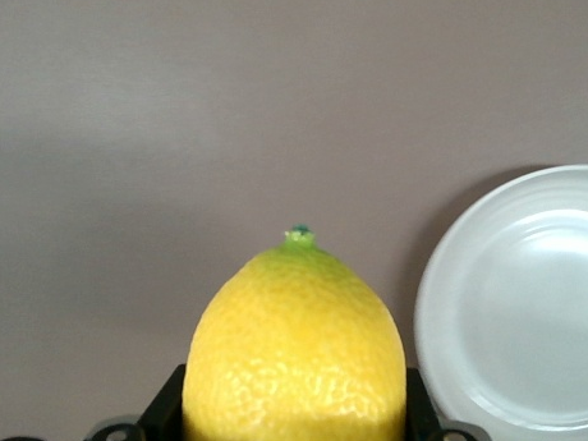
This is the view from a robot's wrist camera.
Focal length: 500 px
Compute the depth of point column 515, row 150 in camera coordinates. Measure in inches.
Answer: 12.4
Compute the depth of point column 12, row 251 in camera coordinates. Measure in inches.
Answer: 14.3
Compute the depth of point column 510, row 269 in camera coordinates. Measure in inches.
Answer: 12.3
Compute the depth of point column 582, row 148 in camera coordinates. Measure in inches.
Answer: 12.2
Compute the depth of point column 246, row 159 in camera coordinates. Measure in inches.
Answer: 13.3
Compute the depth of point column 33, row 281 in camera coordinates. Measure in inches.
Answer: 14.3
